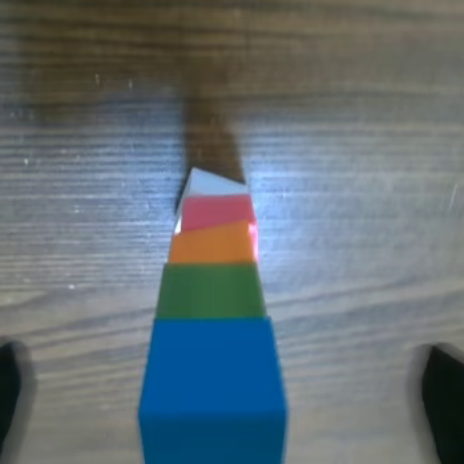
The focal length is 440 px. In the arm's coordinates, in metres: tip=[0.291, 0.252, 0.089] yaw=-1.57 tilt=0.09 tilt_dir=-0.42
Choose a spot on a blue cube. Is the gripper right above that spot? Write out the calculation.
Blue cube: at (213, 415)
Spot straight below the gripper: (222, 363)
Gap right in the image ~ -0.002 m
Gap up in the image ~ 0.002 m
Image right, in the arm's axes = (cos(yaw), sin(yaw)) = (cos(-1.57), sin(-1.57)) = (0.001, -1.000)
Image up, in the arm's axes = (-sin(yaw), cos(yaw)) = (1.000, 0.001)
Move = gap right * image right + gap up * image up = -0.002 * (0.001, -1.000) + 0.002 * (1.000, 0.001) = (0.002, 0.002) m
Goal = tip + move = (0.291, 0.252) + (0.002, 0.002) = (0.293, 0.254) m
Distance to move = sqrt(0.002**2 + 0.002**2) = 0.003 m
Lined up (within 0.02 m)? 0.003 < 0.02, so yes
